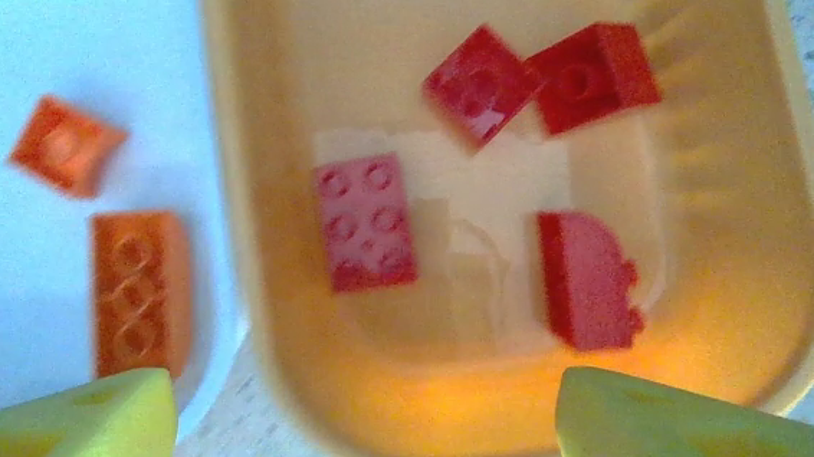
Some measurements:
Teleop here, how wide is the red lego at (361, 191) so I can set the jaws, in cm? Best guess: 3.1 centimeters.
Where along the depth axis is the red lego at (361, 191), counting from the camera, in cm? Somewhere near 20.7 centimeters.
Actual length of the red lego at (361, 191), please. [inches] That's around 1.8 inches.
